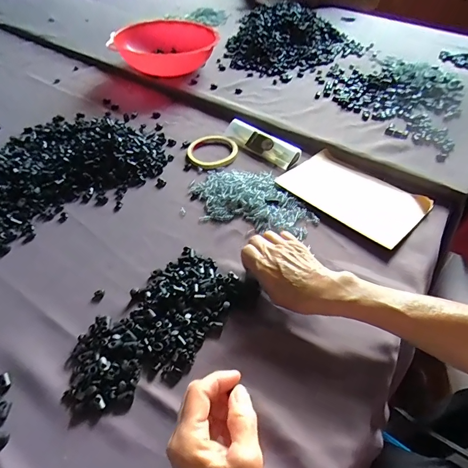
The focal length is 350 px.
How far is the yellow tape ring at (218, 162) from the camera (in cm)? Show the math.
Edge pixels: (186, 152), (237, 152)
Real span ≈ 9.3 cm
Apparent span = 237 - 186 = 51 px
Depth = focal length × real span / apparent span = 350 × 9.3 / 51 = 63.8 cm
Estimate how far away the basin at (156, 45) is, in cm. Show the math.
Edge pixels: (106, 45), (216, 45)
Real span ≈ 27.4 cm
Apparent span = 216 - 106 = 110 px
Depth = focal length × real span / apparent span = 350 × 27.4 / 110 = 87.2 cm
